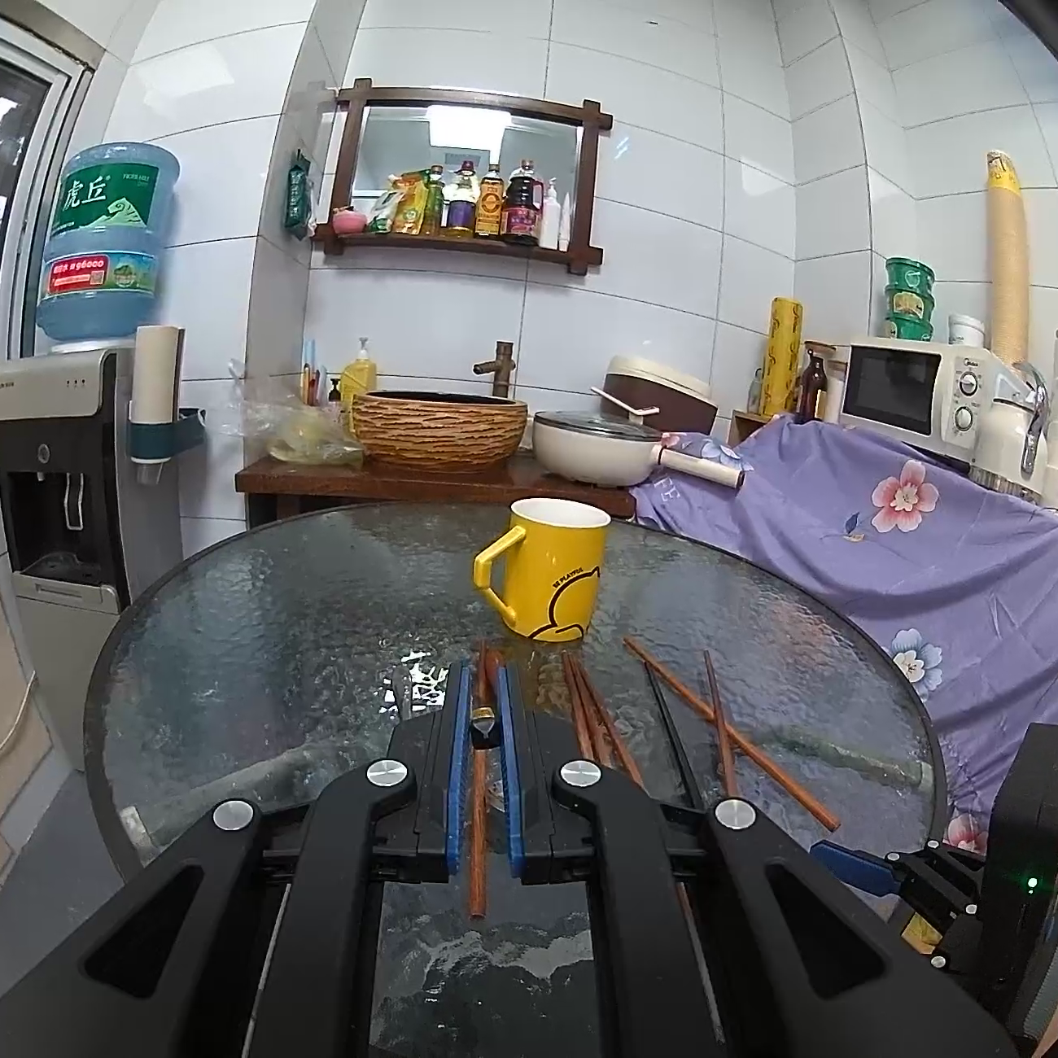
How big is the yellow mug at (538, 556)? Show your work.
True size ≈ 12.5 cm
Opposite edges: (524, 635), (549, 498)
Size in the image = √((549 − 524)² + (635 − 498)²) = 139 px
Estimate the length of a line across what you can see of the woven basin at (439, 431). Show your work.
True size ≈ 35.6 cm
Opposite edges: (352, 425), (522, 435)
Size in the image = √((522 − 352)² + (435 − 425)²) = 170 px
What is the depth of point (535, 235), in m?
1.090
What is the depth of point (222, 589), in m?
0.446
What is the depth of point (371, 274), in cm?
119.1
